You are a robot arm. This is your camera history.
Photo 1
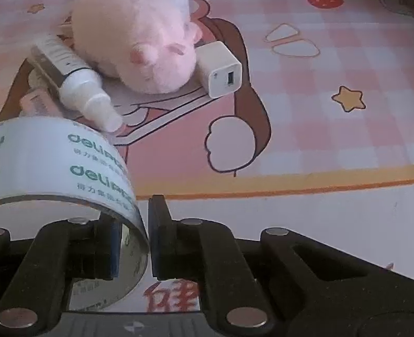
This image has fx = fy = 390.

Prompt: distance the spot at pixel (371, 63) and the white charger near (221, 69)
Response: approximately 13.1cm

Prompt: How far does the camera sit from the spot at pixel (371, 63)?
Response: approximately 29.1cm

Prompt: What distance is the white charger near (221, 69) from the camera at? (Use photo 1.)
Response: approximately 25.8cm

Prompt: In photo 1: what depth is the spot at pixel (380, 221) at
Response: approximately 21.3cm

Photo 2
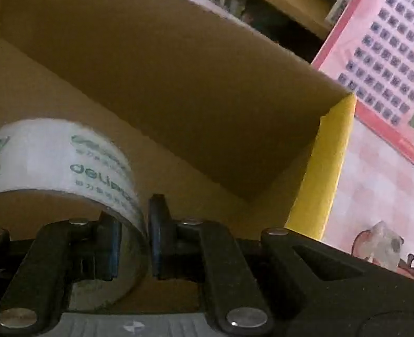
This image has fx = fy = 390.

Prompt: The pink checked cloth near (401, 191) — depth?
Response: approximately 35.6cm

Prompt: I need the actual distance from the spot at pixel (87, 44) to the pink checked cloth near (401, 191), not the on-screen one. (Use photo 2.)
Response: approximately 31.5cm

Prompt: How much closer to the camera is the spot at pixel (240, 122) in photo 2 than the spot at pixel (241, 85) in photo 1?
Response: 5.5cm

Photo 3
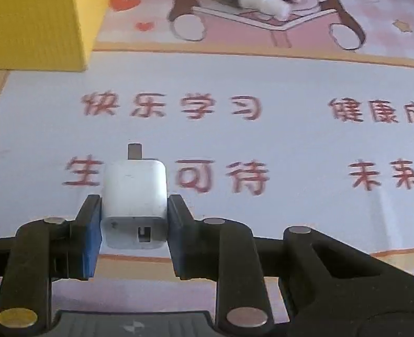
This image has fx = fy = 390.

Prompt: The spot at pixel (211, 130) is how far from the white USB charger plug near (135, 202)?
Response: approximately 15.5cm

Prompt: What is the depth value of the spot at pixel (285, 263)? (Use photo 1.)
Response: approximately 8.3cm

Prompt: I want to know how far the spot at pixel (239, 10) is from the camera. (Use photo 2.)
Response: approximately 45.9cm

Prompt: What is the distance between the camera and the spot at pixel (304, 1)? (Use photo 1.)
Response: approximately 34.6cm

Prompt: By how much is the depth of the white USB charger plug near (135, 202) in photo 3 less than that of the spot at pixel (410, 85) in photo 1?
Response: 14.1cm

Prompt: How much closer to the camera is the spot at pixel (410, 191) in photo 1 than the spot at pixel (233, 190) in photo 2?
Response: 4.6cm

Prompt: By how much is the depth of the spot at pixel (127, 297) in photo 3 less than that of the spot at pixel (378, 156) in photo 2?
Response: 16.3cm

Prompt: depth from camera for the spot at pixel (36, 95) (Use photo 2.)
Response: approximately 25.2cm

